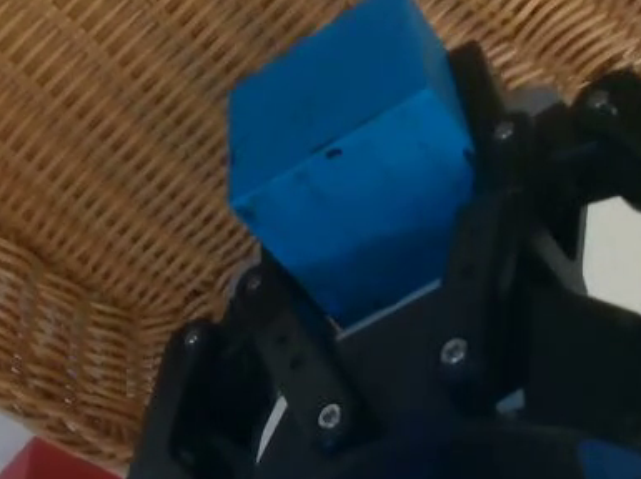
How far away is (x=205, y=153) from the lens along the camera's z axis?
0.363 meters

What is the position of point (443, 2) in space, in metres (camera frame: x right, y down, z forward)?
(0.040, -0.077, 0.337)

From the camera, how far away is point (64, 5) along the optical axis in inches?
13.11

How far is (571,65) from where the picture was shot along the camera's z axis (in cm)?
32.7

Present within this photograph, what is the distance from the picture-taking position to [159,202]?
0.373 metres

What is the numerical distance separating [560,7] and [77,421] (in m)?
0.219

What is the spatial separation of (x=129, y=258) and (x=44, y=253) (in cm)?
3.2

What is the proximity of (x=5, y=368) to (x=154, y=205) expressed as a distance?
0.080 meters

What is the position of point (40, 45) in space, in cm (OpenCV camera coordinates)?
(-9.3, -6.4, 33.7)

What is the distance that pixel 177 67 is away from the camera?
345 mm

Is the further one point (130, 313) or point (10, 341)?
point (130, 313)

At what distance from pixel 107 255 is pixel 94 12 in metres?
0.094

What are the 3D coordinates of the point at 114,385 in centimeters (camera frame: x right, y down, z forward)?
(-7.9, 5.6, 38.2)

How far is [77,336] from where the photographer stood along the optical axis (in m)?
0.381

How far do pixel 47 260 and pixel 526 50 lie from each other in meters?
0.190

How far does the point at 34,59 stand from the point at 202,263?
9.9cm

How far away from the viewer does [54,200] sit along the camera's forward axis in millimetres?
370

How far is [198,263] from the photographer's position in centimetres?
38.9

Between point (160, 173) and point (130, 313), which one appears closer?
point (160, 173)

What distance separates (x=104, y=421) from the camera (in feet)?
1.217
